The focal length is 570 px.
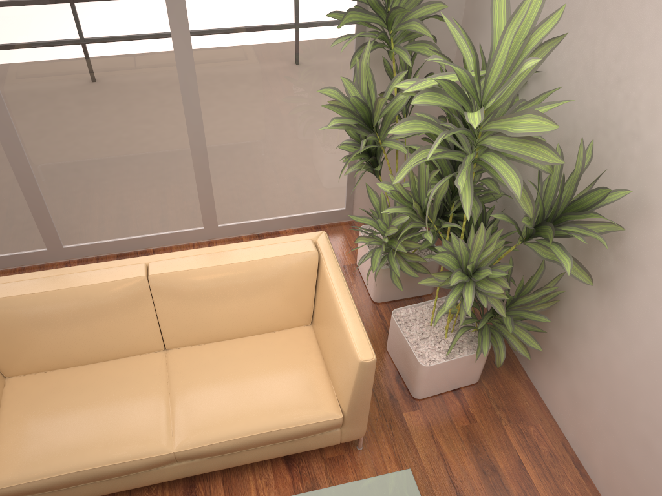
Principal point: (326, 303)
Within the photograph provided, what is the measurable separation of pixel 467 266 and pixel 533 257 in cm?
94

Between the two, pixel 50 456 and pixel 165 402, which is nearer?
pixel 50 456

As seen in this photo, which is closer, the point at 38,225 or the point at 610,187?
the point at 610,187

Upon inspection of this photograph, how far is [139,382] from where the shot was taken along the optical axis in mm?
2699

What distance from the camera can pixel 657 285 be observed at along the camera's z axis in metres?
2.22

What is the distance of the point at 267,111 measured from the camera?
11.3ft

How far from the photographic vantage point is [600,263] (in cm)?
253

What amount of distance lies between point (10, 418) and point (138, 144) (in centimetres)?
172

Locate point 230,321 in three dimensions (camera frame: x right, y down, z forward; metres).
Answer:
(-0.47, 0.09, 2.81)

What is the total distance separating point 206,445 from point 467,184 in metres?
1.54

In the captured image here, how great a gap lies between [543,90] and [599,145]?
0.48 m

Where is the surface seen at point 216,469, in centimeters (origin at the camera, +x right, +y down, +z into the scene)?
(-51, 78, 266)

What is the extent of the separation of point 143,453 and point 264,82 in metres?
2.16

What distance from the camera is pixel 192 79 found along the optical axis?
320 cm

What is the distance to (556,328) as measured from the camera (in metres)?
2.93

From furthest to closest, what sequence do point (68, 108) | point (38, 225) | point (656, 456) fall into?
1. point (38, 225)
2. point (68, 108)
3. point (656, 456)

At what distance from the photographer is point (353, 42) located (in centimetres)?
329

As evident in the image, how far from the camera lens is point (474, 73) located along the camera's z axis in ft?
6.31

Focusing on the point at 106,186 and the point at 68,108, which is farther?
the point at 106,186

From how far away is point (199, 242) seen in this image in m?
4.03

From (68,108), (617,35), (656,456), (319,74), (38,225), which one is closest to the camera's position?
(617,35)

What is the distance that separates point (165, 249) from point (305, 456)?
1.87 meters

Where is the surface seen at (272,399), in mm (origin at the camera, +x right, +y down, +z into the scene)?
(-251, 443, 2631)
